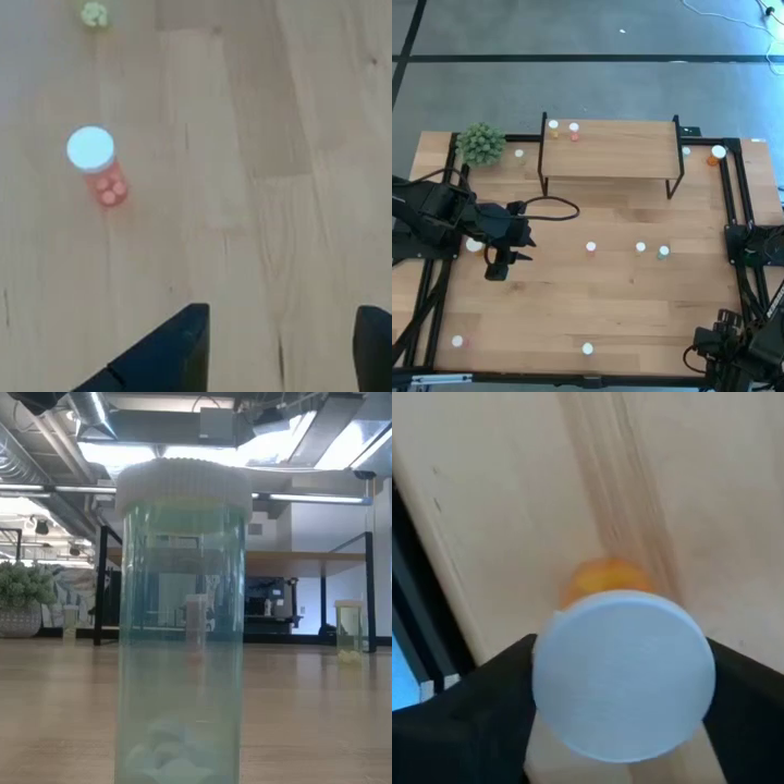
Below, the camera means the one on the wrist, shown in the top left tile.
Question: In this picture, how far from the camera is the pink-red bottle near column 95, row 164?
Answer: roughly 30.8 cm

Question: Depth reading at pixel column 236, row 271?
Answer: roughly 34.1 cm

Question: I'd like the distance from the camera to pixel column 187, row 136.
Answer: roughly 38.3 cm

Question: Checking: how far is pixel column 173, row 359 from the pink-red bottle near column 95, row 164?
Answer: roughly 24.1 cm

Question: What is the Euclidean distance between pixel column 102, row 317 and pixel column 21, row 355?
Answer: roughly 5.3 cm

